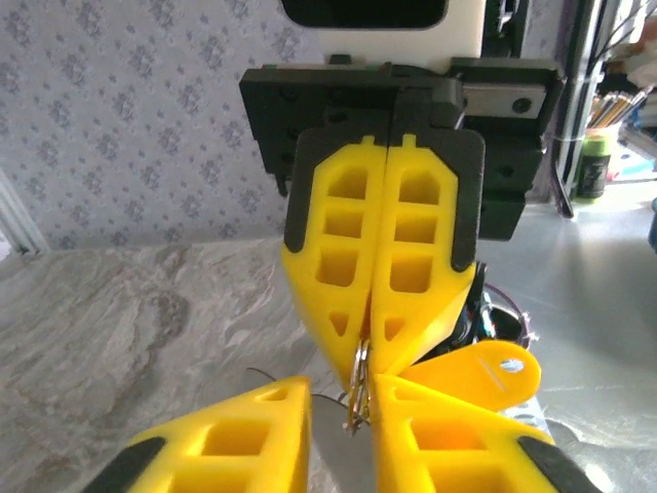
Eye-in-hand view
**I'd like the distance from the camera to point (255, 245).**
Looks like 0.690 m.

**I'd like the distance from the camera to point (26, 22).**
Looks like 0.604 m.

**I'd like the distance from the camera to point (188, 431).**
Looks like 0.067 m.

